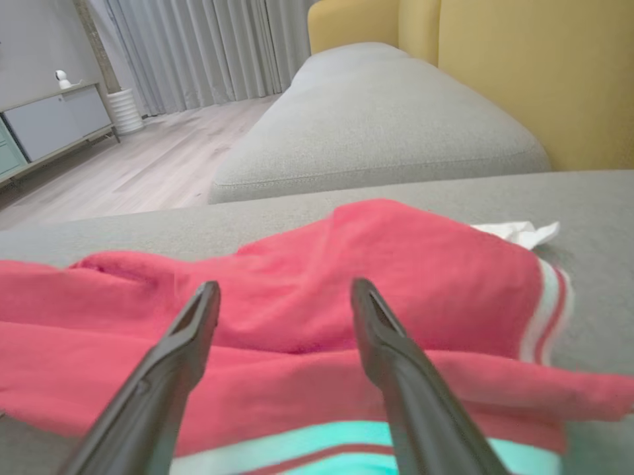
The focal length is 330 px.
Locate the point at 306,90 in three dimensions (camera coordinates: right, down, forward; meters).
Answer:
(-0.033, -0.427, 0.987)

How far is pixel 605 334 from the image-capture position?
0.166 m

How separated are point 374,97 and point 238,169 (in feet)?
1.197

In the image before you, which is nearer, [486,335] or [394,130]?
[486,335]

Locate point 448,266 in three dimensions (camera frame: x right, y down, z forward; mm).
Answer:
(58, 13, 152)

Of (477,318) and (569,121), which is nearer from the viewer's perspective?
(477,318)

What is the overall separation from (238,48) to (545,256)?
12.266 ft

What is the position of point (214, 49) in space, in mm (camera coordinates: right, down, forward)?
(-1031, -1893, 3314)

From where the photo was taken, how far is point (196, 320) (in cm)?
8.4

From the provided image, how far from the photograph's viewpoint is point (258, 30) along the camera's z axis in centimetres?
321.2

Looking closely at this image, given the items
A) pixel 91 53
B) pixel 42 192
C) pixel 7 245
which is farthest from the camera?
pixel 91 53

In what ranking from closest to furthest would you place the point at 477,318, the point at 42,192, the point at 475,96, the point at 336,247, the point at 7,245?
the point at 477,318
the point at 336,247
the point at 7,245
the point at 475,96
the point at 42,192

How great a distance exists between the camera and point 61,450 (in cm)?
13.5

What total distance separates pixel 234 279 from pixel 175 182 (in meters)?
1.625

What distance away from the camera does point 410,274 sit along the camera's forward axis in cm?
15.6

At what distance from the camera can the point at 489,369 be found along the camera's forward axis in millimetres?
118

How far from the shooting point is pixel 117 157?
7.487 ft

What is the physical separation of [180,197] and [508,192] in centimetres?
139.0

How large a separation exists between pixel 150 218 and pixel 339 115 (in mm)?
439

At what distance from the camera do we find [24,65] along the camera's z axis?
2232 millimetres

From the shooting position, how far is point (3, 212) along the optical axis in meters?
1.679

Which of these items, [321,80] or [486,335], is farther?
[321,80]
